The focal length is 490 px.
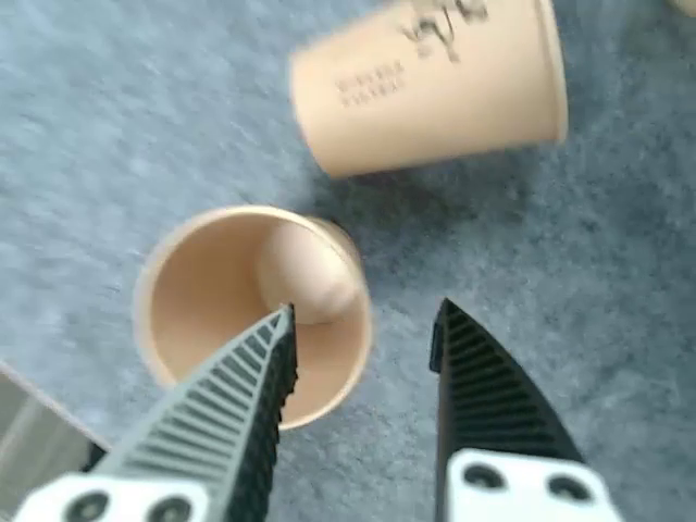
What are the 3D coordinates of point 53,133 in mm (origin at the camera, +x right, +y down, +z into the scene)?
(-143, -63, 240)

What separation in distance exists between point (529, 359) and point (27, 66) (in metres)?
0.28

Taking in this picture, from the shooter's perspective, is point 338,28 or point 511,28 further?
point 338,28

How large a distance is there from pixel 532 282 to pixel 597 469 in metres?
0.09

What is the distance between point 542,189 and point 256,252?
0.13 meters

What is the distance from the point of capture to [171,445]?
8.6 cm

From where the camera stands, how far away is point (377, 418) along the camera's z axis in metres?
0.24

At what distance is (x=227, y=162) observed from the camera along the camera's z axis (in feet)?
0.76

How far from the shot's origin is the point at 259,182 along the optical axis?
23.2cm

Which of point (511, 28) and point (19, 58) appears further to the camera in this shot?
point (19, 58)

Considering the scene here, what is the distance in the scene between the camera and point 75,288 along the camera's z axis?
24.9 centimetres

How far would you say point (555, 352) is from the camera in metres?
0.23

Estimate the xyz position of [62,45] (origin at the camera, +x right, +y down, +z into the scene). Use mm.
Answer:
(-136, -104, 235)

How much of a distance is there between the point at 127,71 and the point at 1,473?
0.90 meters

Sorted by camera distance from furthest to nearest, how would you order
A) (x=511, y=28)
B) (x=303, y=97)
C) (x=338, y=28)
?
1. (x=338, y=28)
2. (x=303, y=97)
3. (x=511, y=28)

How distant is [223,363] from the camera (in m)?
0.11

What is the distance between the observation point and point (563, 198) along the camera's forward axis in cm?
21.7
